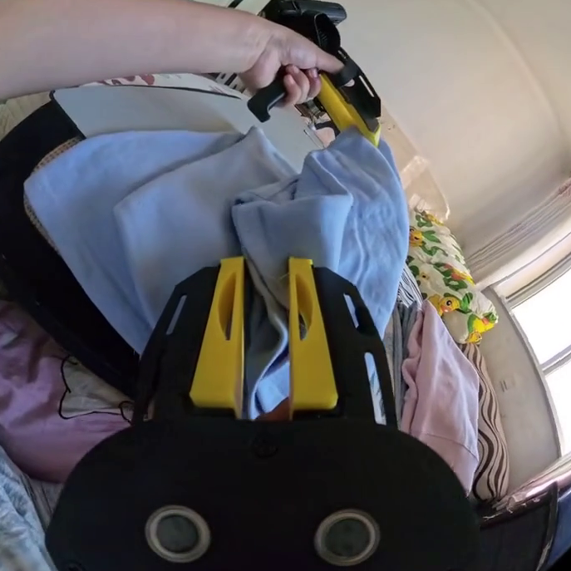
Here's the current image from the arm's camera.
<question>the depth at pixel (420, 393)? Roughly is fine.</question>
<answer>About 41 cm.</answer>
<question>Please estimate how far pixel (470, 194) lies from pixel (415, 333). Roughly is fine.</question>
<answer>About 269 cm.</answer>
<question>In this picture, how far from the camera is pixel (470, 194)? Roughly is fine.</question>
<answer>About 215 cm.</answer>
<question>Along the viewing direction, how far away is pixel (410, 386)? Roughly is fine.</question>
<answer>About 44 cm.</answer>
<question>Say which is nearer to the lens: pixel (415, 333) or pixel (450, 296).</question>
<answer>Pixel (415, 333).</answer>
